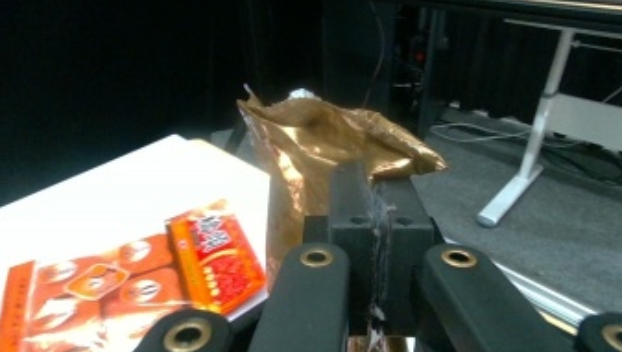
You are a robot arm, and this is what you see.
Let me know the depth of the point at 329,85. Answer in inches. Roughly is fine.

The z-distance from the camera to the point at 329,85 is 63 in.

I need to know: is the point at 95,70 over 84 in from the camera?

no

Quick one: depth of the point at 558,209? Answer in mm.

Along the camera's viewing axis, the point at 558,209 is 1495 mm out.

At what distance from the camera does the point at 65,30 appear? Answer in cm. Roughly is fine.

Relative to the camera, the point at 65,30 sits at a depth of 115 cm.

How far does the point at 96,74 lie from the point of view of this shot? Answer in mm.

The distance between the lens and the point at 96,74 is 1259 mm.

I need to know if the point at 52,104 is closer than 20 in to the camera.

no

